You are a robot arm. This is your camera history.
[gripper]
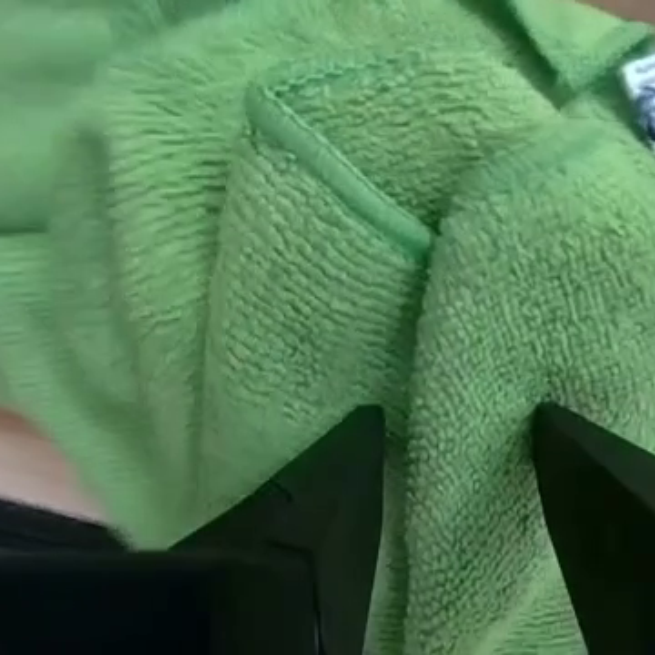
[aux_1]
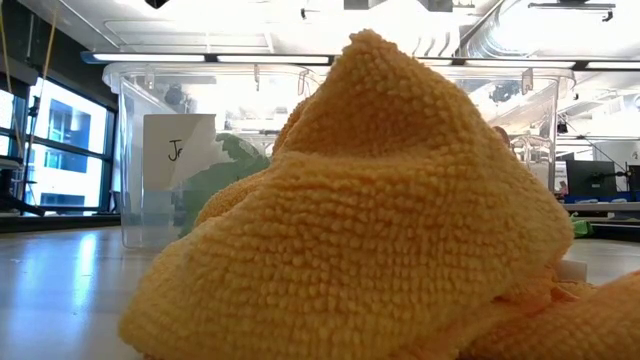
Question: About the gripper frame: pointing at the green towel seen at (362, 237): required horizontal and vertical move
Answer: Left 0.018 meters; up 0.036 meters

